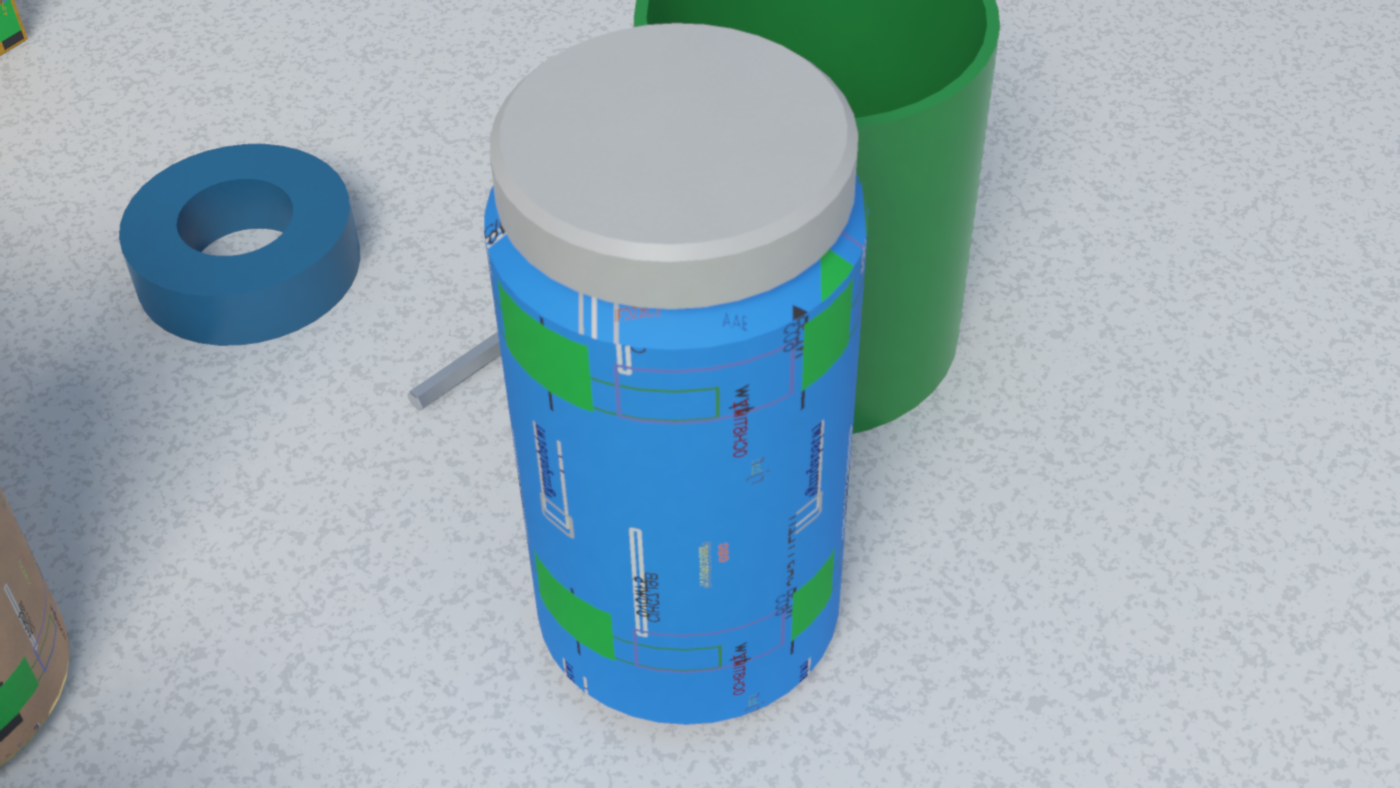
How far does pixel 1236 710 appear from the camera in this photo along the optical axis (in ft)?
1.310

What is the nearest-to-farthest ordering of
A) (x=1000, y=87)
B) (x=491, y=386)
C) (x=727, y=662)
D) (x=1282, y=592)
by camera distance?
(x=727, y=662), (x=1282, y=592), (x=491, y=386), (x=1000, y=87)

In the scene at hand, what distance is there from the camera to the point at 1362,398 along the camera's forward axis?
1.520 ft

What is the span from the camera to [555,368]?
0.318 m

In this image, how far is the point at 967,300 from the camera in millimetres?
490

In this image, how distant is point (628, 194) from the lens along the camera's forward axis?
30.1cm

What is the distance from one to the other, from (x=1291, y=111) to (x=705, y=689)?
0.939 ft

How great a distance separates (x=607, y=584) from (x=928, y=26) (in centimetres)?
17.3

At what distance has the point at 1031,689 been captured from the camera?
40.4 centimetres

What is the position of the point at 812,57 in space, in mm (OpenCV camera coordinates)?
(30, -89, 467)

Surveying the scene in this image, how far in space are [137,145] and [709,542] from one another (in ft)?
0.928

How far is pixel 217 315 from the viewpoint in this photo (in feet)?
1.553

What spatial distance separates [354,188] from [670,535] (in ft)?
0.741

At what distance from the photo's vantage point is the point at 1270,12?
0.579 meters

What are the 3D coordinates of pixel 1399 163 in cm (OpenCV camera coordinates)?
(20.9, -6.9, 52.7)

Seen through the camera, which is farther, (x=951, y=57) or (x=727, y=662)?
(x=951, y=57)

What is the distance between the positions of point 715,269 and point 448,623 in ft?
0.517

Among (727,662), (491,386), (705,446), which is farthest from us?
(491,386)

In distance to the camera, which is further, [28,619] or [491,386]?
[491,386]

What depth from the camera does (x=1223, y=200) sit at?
1.695 ft

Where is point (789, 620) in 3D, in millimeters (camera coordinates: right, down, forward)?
(19, 48, 376)

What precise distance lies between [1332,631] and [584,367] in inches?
8.09
